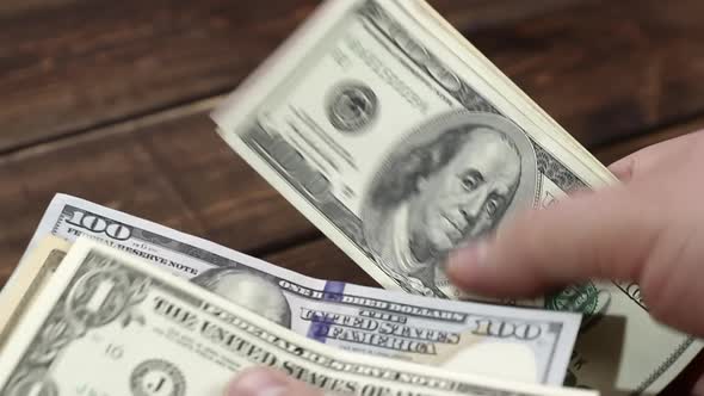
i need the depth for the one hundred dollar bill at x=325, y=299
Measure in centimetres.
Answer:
Seen from the camera, the one hundred dollar bill at x=325, y=299 lies at a depth of 39.3 centimetres.
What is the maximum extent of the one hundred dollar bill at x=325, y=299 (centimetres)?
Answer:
From one end to the other, the one hundred dollar bill at x=325, y=299 is roughly 15.0 centimetres.
